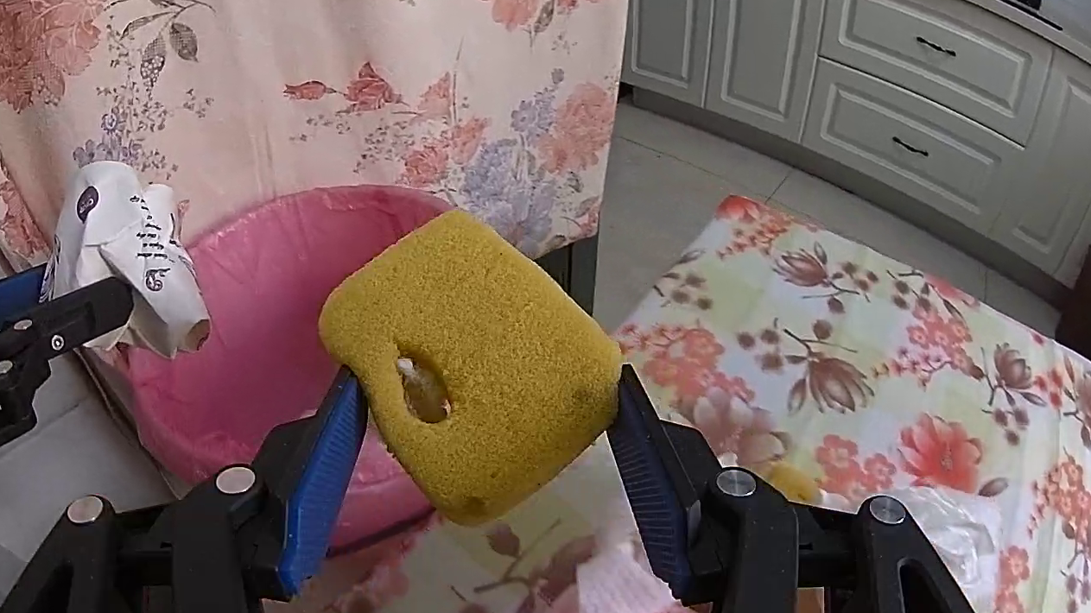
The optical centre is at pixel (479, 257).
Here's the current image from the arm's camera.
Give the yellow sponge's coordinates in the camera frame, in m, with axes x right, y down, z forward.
(-0.002, 0.024, 0.113)
